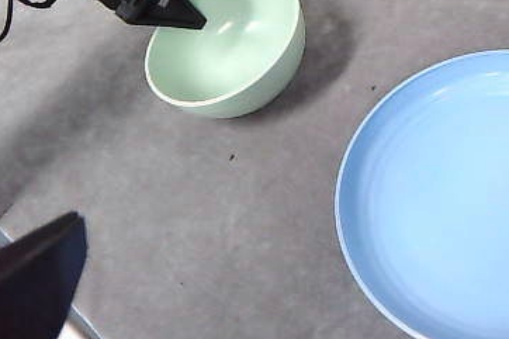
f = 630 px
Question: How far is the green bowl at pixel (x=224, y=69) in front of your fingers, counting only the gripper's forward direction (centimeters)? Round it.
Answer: around 40 cm

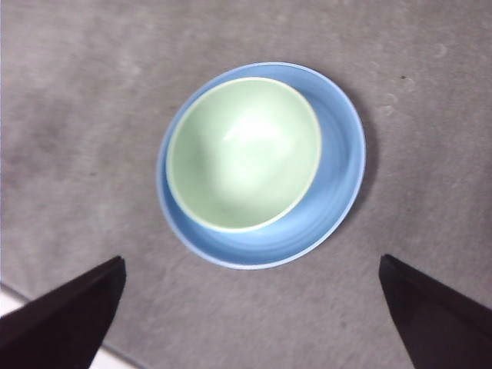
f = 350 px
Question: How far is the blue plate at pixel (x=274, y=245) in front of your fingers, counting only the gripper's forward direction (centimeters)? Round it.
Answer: around 17 cm

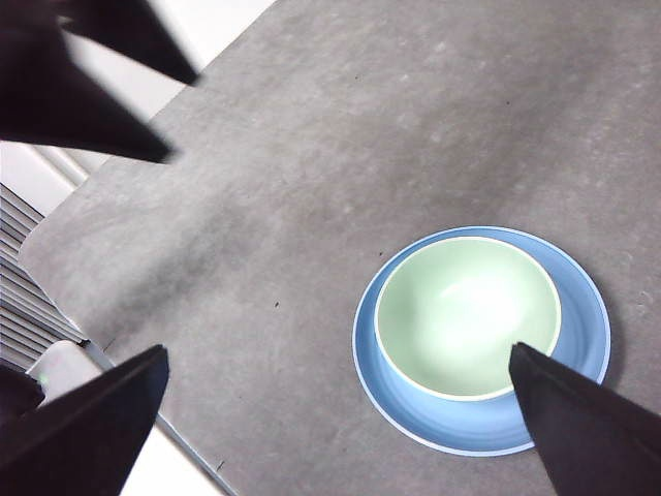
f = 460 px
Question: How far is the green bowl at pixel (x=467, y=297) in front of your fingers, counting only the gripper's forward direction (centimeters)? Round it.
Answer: around 27 cm

